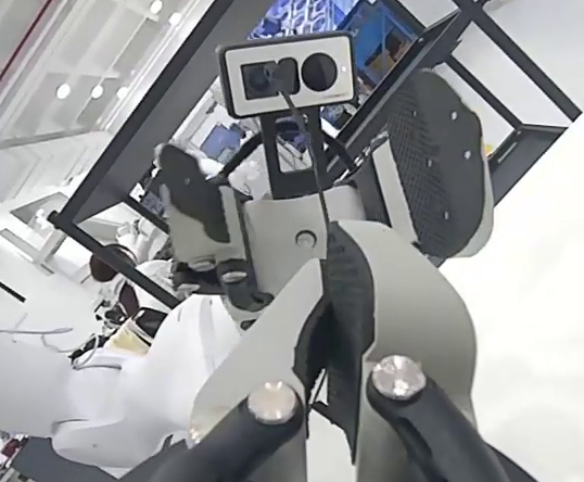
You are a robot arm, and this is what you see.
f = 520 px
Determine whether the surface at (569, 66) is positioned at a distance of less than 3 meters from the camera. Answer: yes
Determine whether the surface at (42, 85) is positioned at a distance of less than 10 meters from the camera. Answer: yes
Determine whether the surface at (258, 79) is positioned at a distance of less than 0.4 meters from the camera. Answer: yes
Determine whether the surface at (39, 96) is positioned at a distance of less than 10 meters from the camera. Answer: yes
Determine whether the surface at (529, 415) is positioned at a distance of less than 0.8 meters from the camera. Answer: yes
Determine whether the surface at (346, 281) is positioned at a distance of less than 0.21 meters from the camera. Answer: yes
